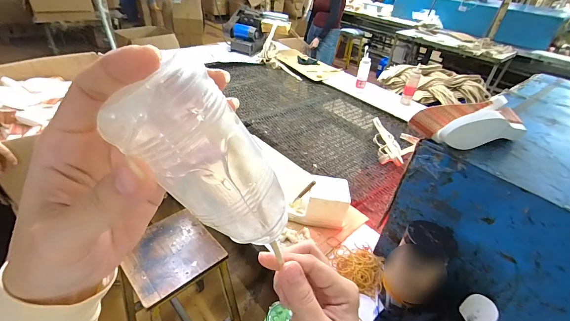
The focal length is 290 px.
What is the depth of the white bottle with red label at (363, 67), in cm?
159.7
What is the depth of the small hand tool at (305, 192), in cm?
80.2
